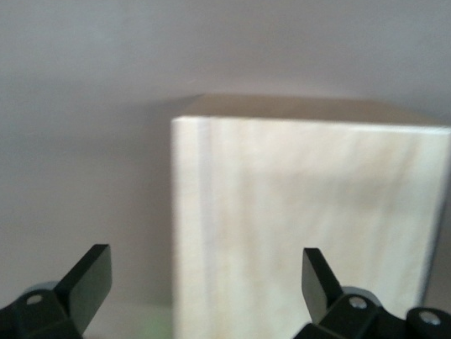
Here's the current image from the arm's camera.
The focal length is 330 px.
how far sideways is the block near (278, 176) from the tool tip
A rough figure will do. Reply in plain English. The lateral shift required before the jaws line up with the block near (278, 176) is 6 centimeters right.
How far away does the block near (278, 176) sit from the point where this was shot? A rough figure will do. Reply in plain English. The block near (278, 176) is at a depth of 32 centimeters.
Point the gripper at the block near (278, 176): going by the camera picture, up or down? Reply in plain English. To aim directly at the block near (278, 176), the end effector must shift, in its own camera frame, up.
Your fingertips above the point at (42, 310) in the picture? Yes.
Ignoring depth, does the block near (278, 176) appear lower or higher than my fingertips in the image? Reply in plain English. In the image, the block near (278, 176) appears higher than the fingertips.
